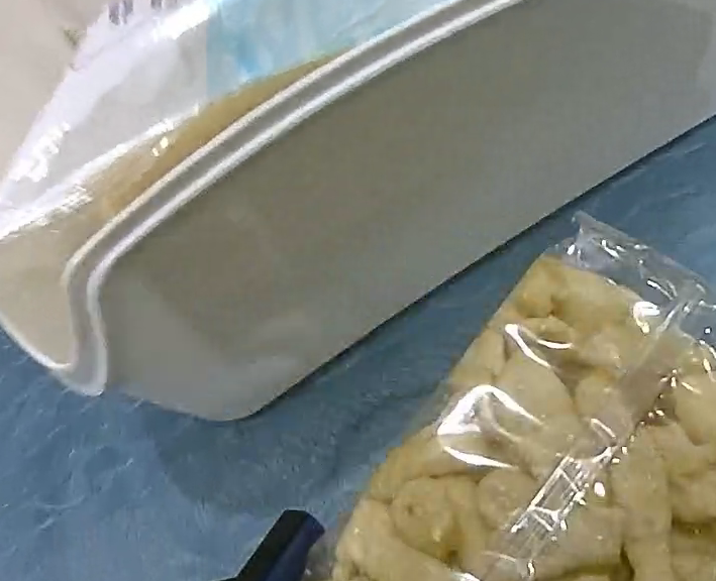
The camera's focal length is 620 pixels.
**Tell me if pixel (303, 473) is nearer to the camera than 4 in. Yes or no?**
no

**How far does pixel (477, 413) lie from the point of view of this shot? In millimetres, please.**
92 mm

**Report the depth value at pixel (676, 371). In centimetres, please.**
9 cm

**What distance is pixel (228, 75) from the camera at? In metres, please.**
0.11 m

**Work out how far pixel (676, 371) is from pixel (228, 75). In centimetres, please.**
9 cm

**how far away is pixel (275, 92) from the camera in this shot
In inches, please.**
4 in

